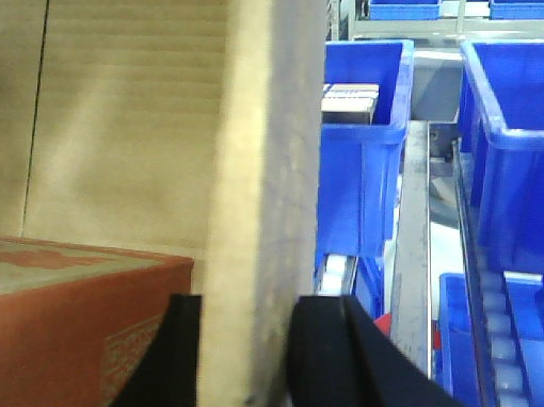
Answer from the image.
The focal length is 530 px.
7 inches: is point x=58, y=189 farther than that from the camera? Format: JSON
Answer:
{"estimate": true}
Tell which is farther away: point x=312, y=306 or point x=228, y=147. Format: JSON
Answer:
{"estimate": "point x=312, y=306"}
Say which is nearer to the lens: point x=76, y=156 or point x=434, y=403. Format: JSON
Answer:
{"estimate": "point x=434, y=403"}
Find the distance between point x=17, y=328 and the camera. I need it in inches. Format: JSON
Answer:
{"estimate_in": 5.5}
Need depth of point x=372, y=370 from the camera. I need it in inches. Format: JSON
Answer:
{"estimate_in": 3.3}
